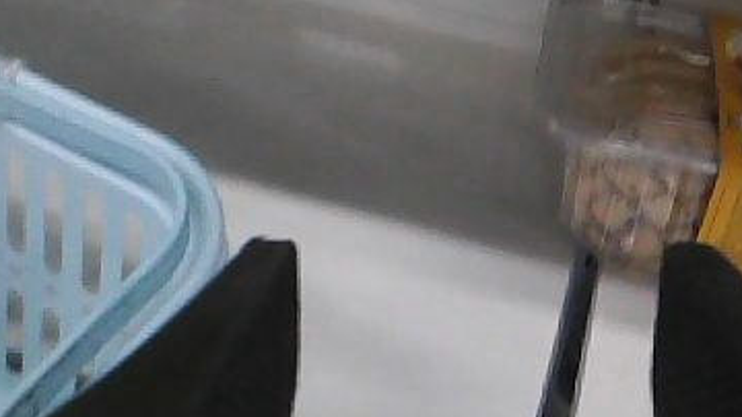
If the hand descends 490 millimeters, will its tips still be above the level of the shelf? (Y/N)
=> N
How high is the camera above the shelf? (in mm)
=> 339
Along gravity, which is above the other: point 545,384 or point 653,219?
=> point 653,219
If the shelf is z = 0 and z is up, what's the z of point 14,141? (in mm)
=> 120
